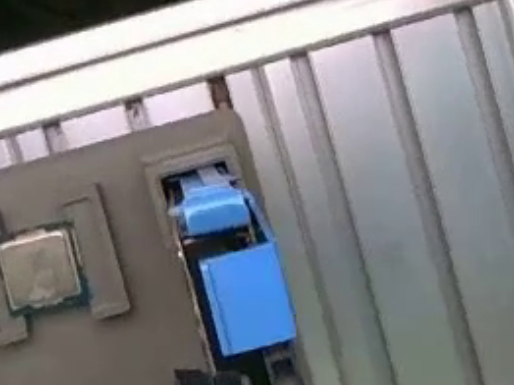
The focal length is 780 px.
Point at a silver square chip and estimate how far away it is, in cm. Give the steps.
Position in the image: (38, 260)
Endpoints: (31, 230), (48, 307)
Span in the image = √((48 - 31)² + (307 - 230)²) = 79 px
Physical span ≈ 3.5 cm
Depth = focal length × physical span / span in the image = 780 × 3.5 / 79 = 34.6 cm
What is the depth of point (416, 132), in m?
0.36
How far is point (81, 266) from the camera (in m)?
0.35
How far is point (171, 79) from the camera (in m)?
0.36
